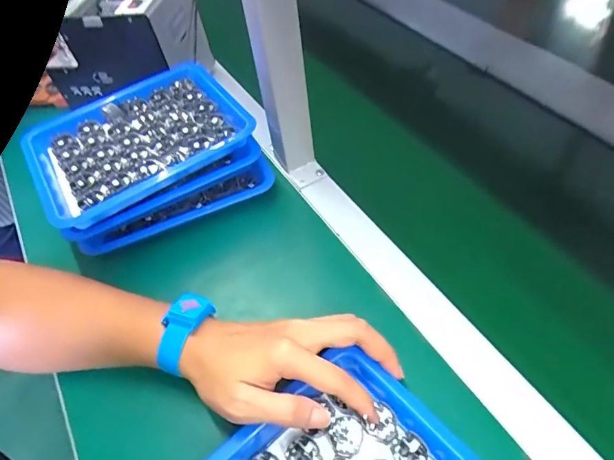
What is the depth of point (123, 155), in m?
0.471
